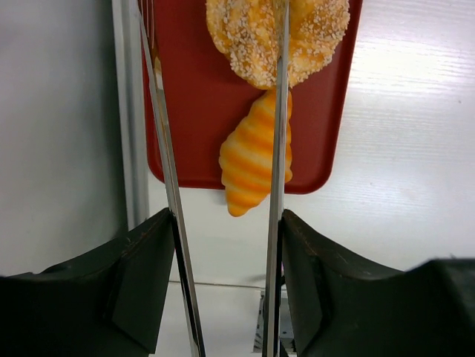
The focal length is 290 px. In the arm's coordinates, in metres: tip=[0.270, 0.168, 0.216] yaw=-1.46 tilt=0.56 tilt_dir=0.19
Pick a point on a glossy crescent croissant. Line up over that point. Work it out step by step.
Glossy crescent croissant: pixel (246, 150)
Going straight down, the gripper lands at: (240, 147)
Gap right in the picture ≈ 0.007 m
Gap up in the picture ≈ -0.003 m
Picture right, in the arm's axes = (cos(yaw), sin(yaw)) = (cos(-1.46), sin(-1.46)) = (0.111, -0.994)
Picture up, in the arm's axes = (-sin(yaw), cos(yaw)) = (0.994, 0.111)
Move = gap right × picture right + gap up × picture up = 0.007 × (0.111, -0.994) + (-0.003) × (0.994, 0.111) = (-0.002, -0.007) m
Goal = tip + move = (0.270, 0.168) + (-0.002, -0.007) = (0.268, 0.161) m
Distance to move = √((-0.002)² + (-0.007)²) = 0.007 m
Already lined up (within 0.02 m)? 0.007 < 0.02, so yes
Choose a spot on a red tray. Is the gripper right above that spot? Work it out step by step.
Red tray: pixel (208, 100)
Going straight down, the gripper lands at: (240, 147)
Gap right in the picture ≈ -0.036 m
Gap up in the picture ≈ 0.046 m
Picture right, in the arm's axes = (cos(yaw), sin(yaw)) = (cos(-1.46), sin(-1.46)) = (0.111, -0.994)
Picture up, in the arm's axes = (-sin(yaw), cos(yaw)) = (0.994, 0.111)
Move = gap right × picture right + gap up × picture up = -0.036 × (0.111, -0.994) + 0.046 × (0.994, 0.111) = (0.042, 0.041) m
Goal = tip + move = (0.270, 0.168) + (0.042, 0.041) = (0.312, 0.209) m
Distance to move = √(0.042² + 0.041²) = 0.059 m
Lined up (within 0.02 m)? 0.059 ≥ 0.02, so no
